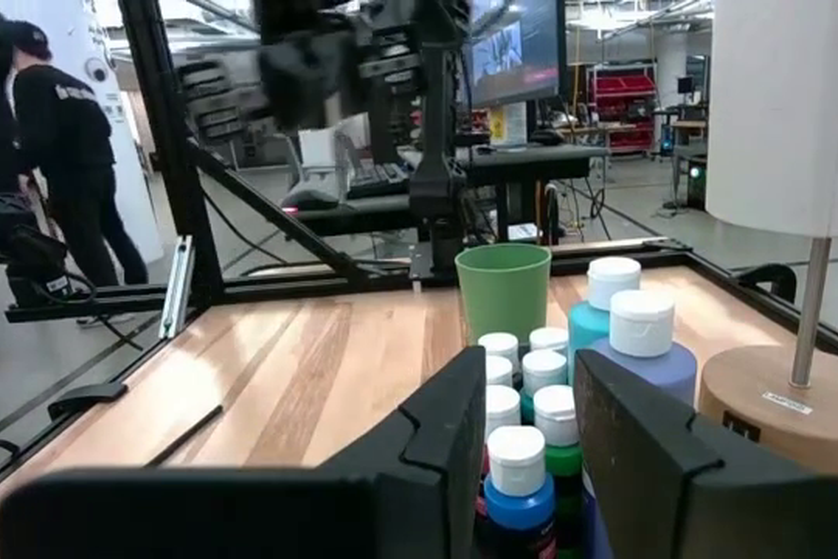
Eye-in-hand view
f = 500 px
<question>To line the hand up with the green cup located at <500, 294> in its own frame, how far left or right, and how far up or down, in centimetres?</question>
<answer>It's 0.1cm right and 10.4cm down.</answer>
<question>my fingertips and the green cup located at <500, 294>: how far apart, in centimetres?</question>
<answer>I'd put it at 31.9cm.</answer>
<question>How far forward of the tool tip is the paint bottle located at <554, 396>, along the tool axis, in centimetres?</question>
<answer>About 13.1cm along the axis.</answer>
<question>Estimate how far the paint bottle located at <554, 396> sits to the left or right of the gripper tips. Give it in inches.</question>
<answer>It's 1.0in right.</answer>
